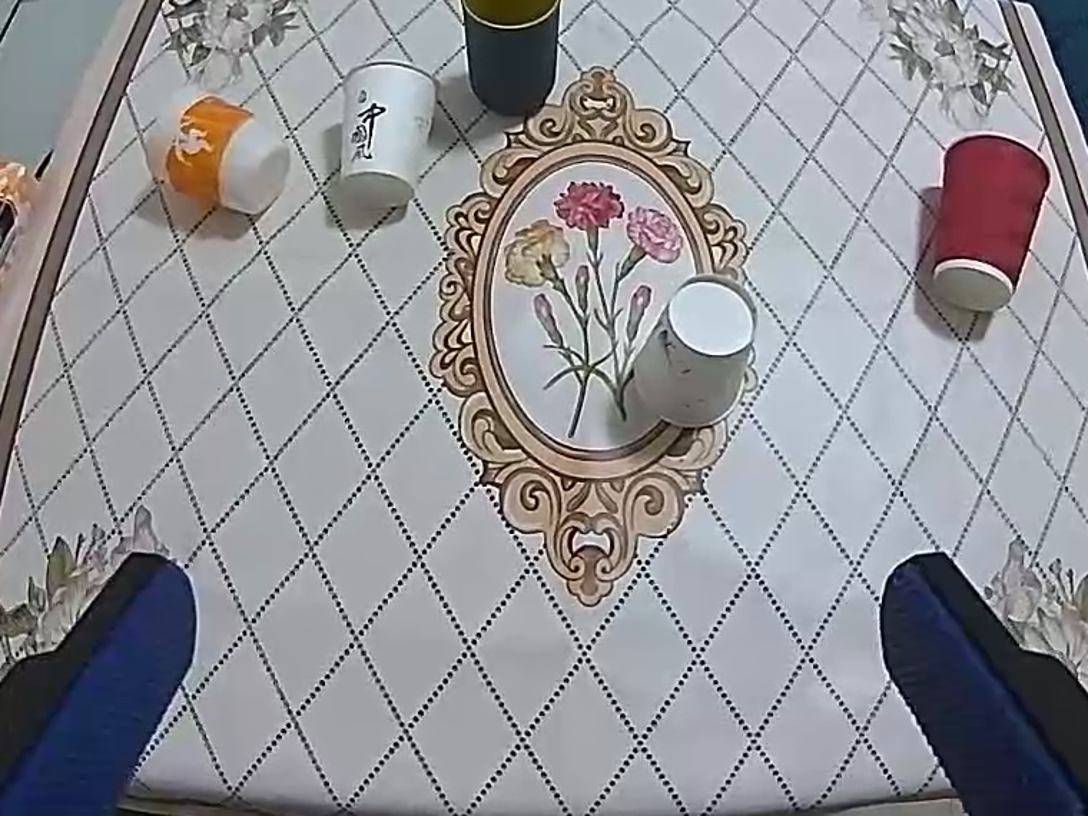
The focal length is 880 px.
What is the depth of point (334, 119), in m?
0.688
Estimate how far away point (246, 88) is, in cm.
70.4
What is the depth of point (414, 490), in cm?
54.7
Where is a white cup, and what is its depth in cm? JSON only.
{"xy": [689, 371], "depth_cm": 51.9}
